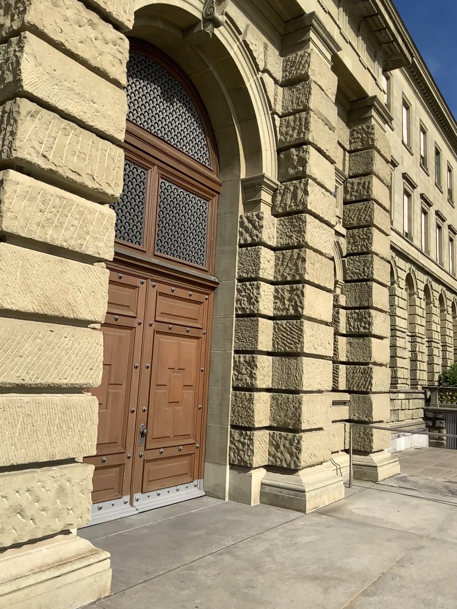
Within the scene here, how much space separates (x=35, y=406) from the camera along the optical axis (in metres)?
3.51

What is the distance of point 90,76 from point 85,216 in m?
1.13

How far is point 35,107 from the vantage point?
3572 mm

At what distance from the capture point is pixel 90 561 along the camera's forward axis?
3.66 meters

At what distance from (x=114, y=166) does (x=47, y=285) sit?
3.70 feet

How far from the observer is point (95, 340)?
397cm

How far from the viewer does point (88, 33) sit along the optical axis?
405 centimetres

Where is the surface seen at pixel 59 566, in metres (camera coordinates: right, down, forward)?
(-1.16, 1.86, 3.51)

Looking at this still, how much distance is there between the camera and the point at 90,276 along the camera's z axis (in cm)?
395

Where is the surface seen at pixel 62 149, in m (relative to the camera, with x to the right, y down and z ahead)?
(-1.22, -1.09, 3.72)

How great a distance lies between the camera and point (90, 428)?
3.88 m

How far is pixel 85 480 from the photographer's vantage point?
3.79 m

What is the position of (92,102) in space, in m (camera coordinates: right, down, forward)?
(-1.06, -1.54, 3.98)

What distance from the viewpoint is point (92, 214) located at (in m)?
3.94
